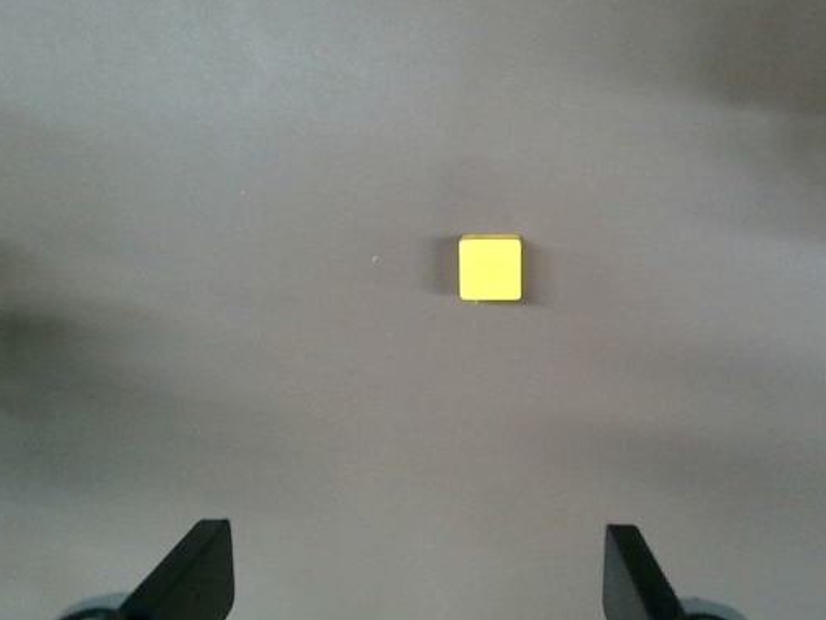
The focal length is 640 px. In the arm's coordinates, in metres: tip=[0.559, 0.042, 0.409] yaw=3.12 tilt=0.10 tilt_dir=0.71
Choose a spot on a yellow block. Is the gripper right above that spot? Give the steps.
Yellow block: pixel (489, 258)
Going straight down, the gripper lands at: (482, 301)
Offset right in the picture ≈ 0.006 m
Offset up in the picture ≈ 0.035 m
Picture right, in the arm's axes = (cos(yaw), sin(yaw)) = (cos(3.12), sin(3.12)) = (-1.000, 0.022)
Picture up, in the arm's axes = (-sin(yaw), cos(yaw)) = (-0.022, -1.000)
Move = offset right × picture right + offset up × picture up = 0.006 × (-1.000, 0.022) + 0.035 × (-0.022, -1.000) = (-0.007, -0.035) m
Goal = tip + move = (0.559, 0.042) + (-0.007, -0.035) = (0.552, 0.007) m
Distance to move = √((-0.007)² + (-0.035)²) = 0.036 m
Lined up (within 0.02 m)? 0.036 ≥ 0.02, so no
